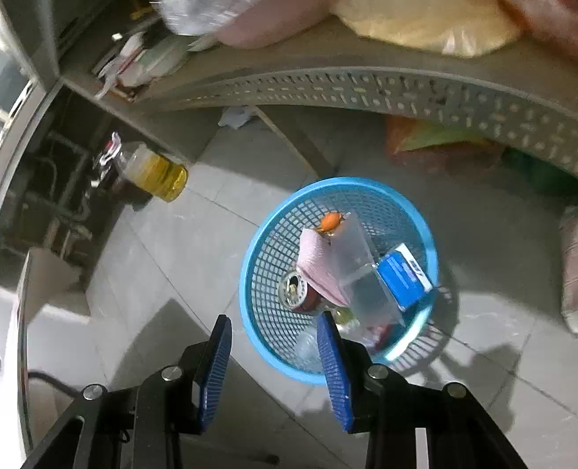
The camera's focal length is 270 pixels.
I need the actual distance from the orange peel at pixel (331, 221) to the spot at (188, 315), not the on-screen one.
Answer: Around 0.554 m
Camera-to-orange peel at pixel (331, 221) range?
Answer: Around 0.369 m
How much more depth does the drink can at pixel (295, 289) have than the pink sponge at pixel (315, 264)?
Answer: Around 0.064 m
How far off is the drink can at pixel (295, 289) from the blue box at pixel (404, 275)?
Answer: Around 0.204 m
The blue box at pixel (404, 275) — depth?
Answer: Around 0.197 m
So how far away from us is the spot at (89, 67) in this picture?
Answer: Around 0.586 m
